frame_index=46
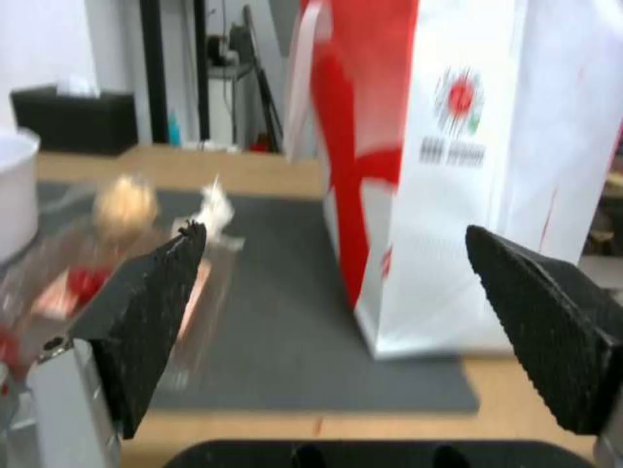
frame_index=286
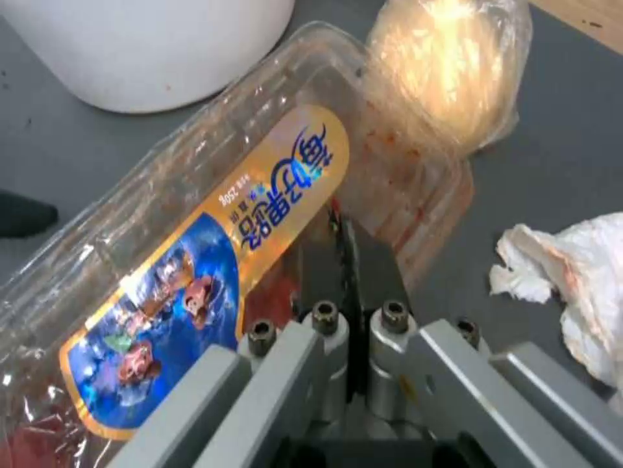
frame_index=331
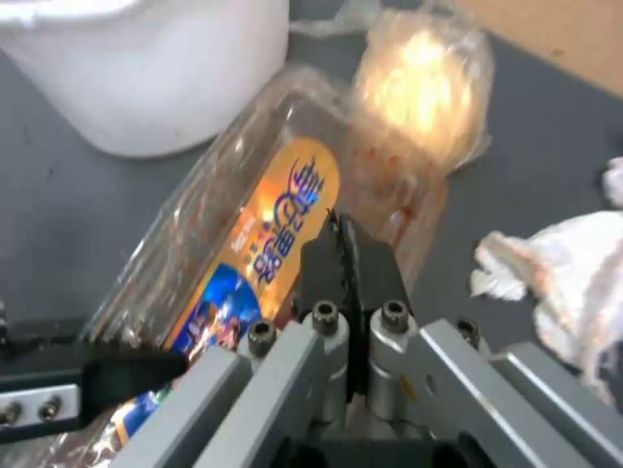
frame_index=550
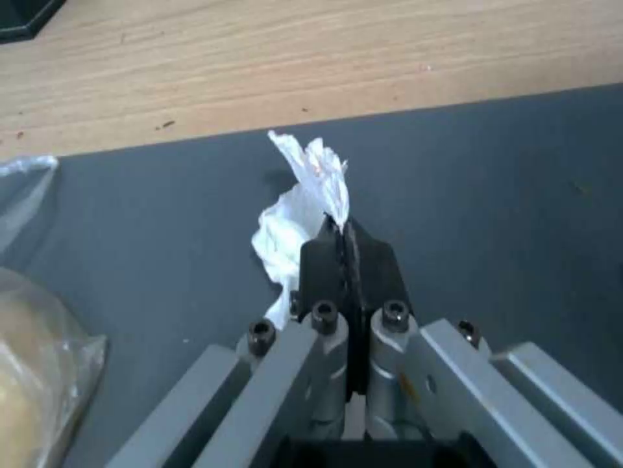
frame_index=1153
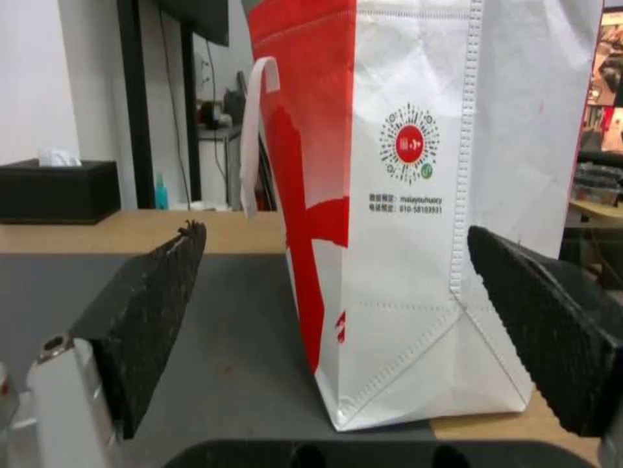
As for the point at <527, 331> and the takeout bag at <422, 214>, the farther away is the takeout bag at <422, 214>.
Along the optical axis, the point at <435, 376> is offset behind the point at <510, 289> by 181 millimeters.
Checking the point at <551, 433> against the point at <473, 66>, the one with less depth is the point at <473, 66>.
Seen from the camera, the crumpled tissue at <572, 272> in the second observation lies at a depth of 128 millimeters.
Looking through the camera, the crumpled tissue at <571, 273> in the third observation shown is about 143 millimeters away.
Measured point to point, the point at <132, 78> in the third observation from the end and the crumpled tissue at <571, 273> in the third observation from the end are 239 millimeters apart.
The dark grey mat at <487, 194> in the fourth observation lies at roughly 134 millimeters from the camera.
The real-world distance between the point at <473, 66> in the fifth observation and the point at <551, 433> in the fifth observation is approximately 269 millimeters.
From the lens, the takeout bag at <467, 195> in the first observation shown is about 283 millimeters away.
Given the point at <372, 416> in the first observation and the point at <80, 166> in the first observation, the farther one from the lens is the point at <80, 166> in the first observation.
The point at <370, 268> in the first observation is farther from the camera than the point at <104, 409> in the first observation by 246 millimeters.
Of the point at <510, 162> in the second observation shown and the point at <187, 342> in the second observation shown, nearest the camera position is the point at <187, 342> in the second observation shown.
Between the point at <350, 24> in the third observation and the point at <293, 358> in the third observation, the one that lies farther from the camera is the point at <350, 24> in the third observation.
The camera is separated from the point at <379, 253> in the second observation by 112 millimeters.
